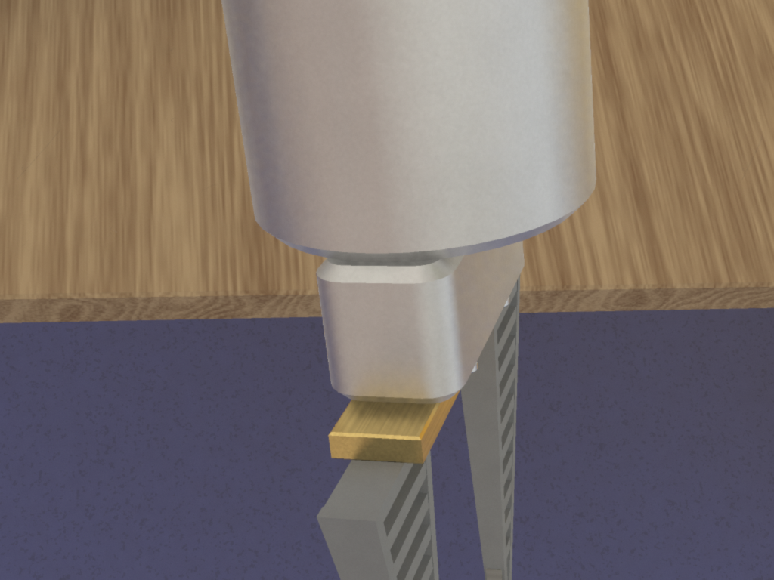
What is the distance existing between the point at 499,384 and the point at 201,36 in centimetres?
45.2

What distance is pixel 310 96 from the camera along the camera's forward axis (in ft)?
0.773

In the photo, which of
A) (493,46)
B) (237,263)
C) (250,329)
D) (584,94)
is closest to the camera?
(493,46)

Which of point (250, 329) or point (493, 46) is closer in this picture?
point (493, 46)

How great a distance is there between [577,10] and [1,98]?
0.506m

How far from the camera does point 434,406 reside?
25.3 cm

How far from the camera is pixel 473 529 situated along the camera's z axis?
1380 mm

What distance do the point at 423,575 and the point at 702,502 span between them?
1.236 meters

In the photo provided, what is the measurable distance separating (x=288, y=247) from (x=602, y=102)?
0.213m

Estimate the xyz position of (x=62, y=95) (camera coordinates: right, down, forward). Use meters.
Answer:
(-0.175, -0.105, 0.693)

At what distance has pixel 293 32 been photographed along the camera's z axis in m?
0.232

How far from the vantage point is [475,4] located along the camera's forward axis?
0.742ft

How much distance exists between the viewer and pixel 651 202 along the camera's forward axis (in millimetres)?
721

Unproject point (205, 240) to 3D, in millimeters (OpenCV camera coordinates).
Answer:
(-94, -26, 664)

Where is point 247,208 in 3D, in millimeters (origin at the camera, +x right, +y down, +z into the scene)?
(-73, -43, 677)

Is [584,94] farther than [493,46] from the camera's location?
Yes

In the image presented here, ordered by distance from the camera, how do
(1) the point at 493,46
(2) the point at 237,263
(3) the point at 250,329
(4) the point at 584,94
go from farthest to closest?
(3) the point at 250,329 → (2) the point at 237,263 → (4) the point at 584,94 → (1) the point at 493,46

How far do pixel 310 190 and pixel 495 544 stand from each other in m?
0.140

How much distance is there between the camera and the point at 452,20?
22.6cm

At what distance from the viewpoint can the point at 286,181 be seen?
9.75 inches

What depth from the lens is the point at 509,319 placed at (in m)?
0.339

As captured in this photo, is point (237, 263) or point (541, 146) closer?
point (541, 146)

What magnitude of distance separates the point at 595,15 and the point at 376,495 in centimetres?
59.7
